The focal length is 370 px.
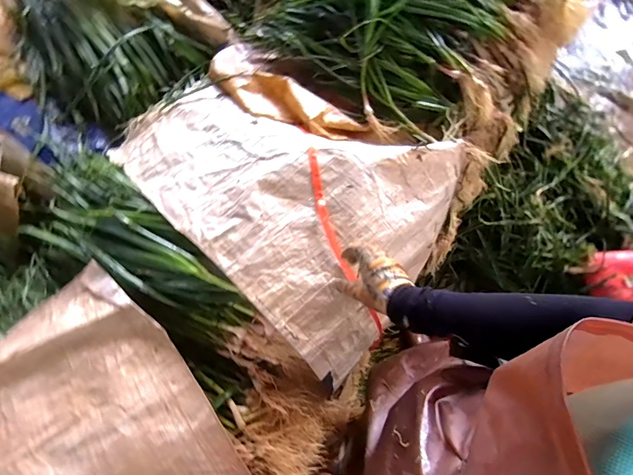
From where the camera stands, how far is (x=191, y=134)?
29.91 inches

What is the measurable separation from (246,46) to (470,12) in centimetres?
58.3

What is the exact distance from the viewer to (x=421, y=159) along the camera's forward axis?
735 mm

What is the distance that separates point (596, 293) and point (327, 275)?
3.885 feet

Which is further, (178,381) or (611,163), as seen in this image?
(611,163)

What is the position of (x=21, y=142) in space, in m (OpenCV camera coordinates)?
(-0.671, -0.216, 0.843)

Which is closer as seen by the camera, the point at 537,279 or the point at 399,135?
the point at 399,135

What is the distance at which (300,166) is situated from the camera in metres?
0.679

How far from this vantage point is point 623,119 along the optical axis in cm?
178.8

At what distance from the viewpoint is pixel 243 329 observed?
2.004 feet

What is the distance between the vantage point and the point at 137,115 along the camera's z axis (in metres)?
0.962

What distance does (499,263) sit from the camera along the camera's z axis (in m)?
1.349

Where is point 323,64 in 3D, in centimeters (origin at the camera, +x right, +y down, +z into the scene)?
(1.6, -41.0, 87.6)

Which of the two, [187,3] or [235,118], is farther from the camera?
[187,3]

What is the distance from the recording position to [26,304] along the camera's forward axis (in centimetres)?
67.6

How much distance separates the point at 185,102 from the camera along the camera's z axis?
0.853 m

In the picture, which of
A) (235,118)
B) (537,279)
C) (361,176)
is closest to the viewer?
(361,176)

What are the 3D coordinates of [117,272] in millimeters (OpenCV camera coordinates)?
(-341, 59, 634)

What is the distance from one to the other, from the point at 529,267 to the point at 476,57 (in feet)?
2.664

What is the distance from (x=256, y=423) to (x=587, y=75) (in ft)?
8.074

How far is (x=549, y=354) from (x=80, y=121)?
106.3 cm

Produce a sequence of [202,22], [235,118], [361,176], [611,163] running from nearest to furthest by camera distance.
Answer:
[361,176], [235,118], [202,22], [611,163]

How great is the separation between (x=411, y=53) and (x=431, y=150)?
0.283m
